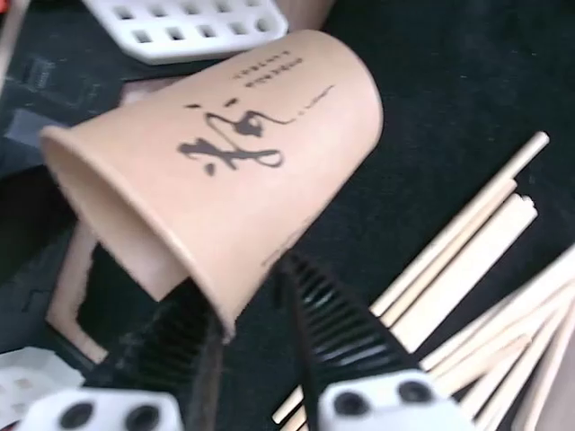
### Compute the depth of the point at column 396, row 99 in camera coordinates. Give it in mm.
about 186mm

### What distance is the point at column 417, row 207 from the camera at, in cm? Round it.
about 20cm

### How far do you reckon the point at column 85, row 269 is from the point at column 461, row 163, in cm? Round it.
about 18cm

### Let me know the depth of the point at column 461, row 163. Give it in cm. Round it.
about 20cm

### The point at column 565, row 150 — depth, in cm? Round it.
about 21cm

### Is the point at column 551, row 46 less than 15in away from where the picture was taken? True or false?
true

